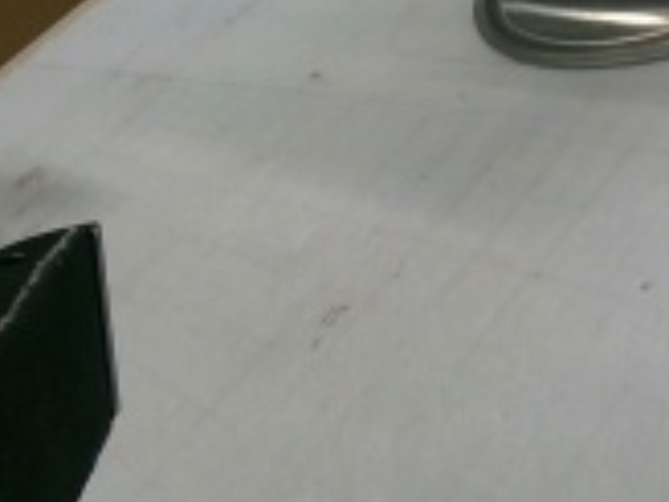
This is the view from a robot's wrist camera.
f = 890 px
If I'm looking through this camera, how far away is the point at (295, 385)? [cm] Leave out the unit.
22.8

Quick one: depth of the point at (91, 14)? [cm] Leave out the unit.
58.9

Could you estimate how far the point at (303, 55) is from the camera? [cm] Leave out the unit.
37.7

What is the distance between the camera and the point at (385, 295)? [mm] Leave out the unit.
237

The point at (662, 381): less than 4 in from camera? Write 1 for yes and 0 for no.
0

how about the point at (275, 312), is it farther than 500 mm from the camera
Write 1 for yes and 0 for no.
0

